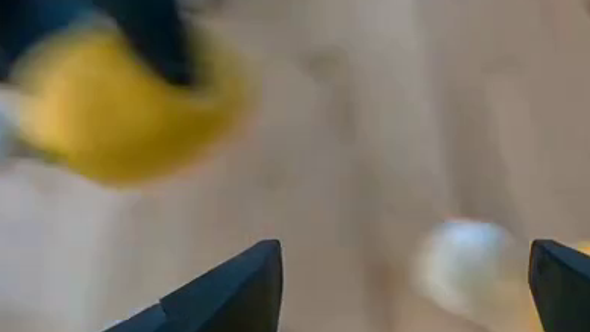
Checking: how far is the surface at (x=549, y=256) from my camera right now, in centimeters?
9.3
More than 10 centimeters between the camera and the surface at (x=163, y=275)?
Yes
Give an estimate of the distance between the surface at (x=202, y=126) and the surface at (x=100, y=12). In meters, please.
0.039
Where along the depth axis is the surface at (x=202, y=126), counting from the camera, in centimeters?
14.4
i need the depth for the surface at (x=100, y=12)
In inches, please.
5.5
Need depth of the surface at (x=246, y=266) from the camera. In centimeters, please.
9.3
